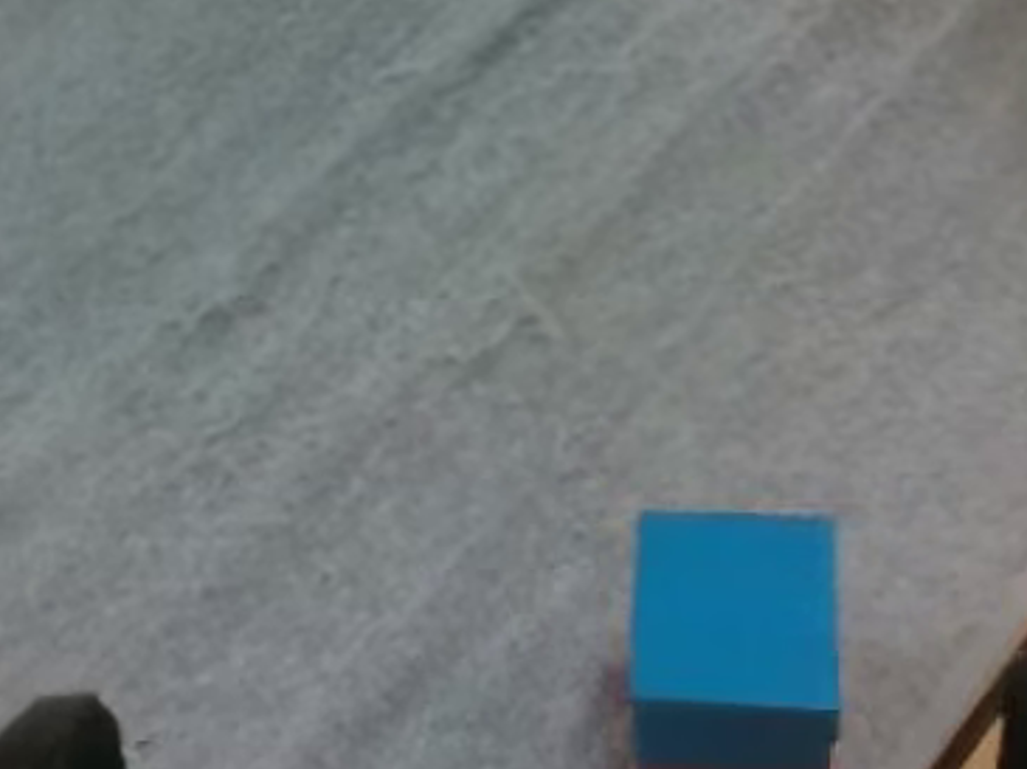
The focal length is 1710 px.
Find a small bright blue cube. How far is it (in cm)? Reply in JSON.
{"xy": [735, 609], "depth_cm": 32.5}
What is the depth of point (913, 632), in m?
0.407
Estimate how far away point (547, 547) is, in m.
0.425
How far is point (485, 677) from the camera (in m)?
0.409
